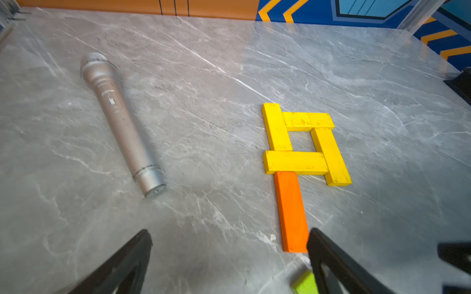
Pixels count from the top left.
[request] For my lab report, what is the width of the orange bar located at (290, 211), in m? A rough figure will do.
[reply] 0.03 meters
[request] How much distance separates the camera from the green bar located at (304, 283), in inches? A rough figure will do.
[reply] 7 inches
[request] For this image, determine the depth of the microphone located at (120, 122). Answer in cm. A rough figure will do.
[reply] 21 centimeters
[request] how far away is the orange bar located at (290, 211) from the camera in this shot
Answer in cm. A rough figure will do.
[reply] 20 centimeters
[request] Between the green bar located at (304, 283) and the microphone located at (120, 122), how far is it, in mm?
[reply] 274 millimeters
